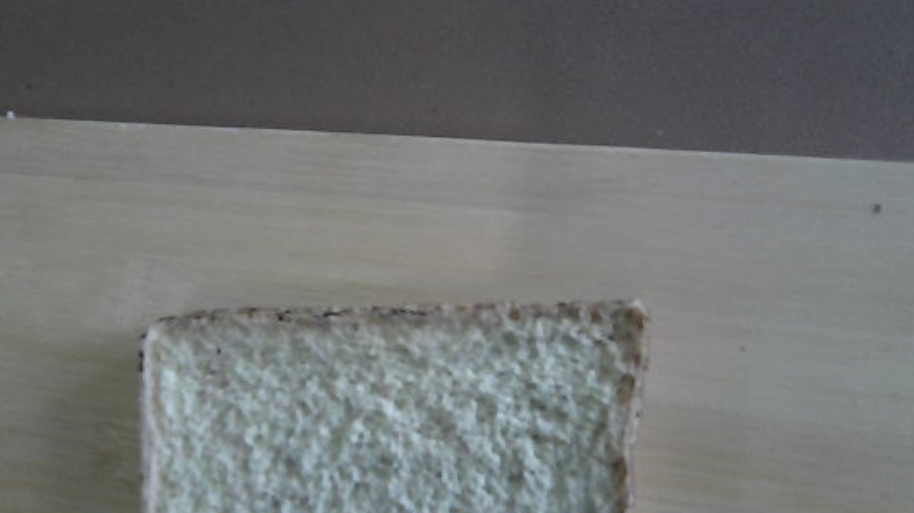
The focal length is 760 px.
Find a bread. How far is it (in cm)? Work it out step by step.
Location: (388, 487)
Endpoints: (144, 485), (631, 485)
Apparent size = 631 − 144 = 487 px
Real size ≈ 10.7 cm
Depth = focal length × real size / apparent size = 760 × 10.7 / 487 = 16.7 cm
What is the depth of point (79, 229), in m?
0.192
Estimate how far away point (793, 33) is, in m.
0.174
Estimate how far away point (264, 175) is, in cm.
18.4
